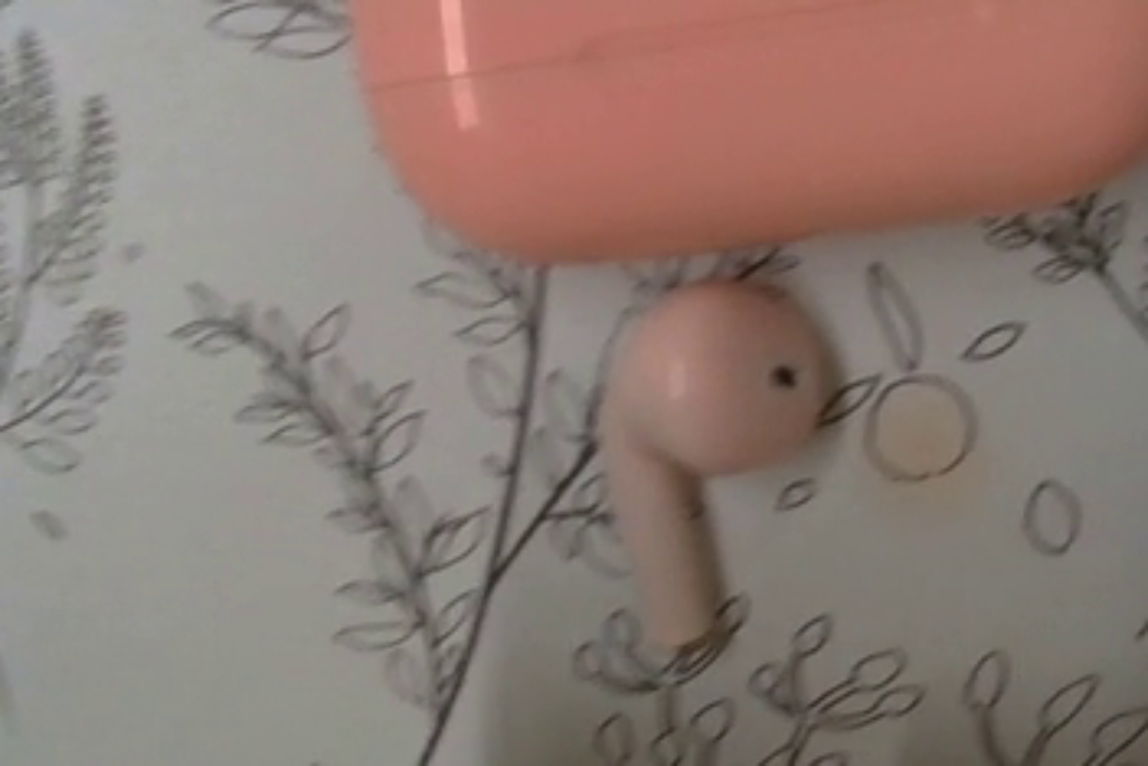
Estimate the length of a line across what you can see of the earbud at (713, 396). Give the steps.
Real size ≈ 2.7 cm
Opposite edges: (629, 557), (771, 288)
Apparent size = √((771 − 629)² + (557 − 288)²) = 304 px
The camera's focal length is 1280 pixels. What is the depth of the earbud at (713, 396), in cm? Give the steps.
Depth = focal length × real size ÷ apparent size = 1280 × 2.7 ÷ 304 = 11.4 cm
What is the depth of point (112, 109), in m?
0.11
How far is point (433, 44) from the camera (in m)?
0.09
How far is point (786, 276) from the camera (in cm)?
10.6
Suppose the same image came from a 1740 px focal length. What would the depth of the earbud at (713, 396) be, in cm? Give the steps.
Depth = focal length × real size ÷ apparent size = 1740 × 2.7 ÷ 304 = 15.5 cm
